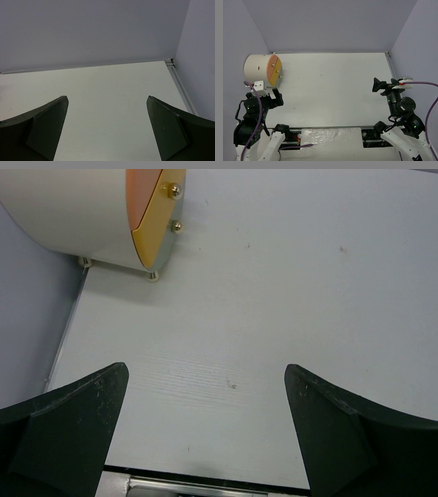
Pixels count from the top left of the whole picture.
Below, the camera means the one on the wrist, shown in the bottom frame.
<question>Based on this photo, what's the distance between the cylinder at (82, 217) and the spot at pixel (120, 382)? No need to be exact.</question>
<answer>About 244mm.</answer>
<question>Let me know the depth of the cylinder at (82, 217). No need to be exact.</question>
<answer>About 296mm.</answer>
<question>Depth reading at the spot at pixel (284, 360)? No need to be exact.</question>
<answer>About 447mm.</answer>
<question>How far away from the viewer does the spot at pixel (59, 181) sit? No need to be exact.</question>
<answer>About 274mm.</answer>
